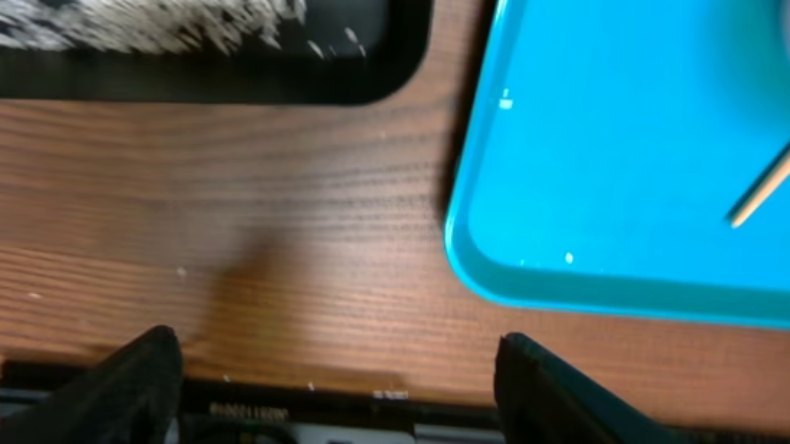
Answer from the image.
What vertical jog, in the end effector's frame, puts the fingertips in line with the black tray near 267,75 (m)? 0.029 metres up
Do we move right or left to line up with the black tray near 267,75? left
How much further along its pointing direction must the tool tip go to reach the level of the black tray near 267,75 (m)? approx. 0.116 metres
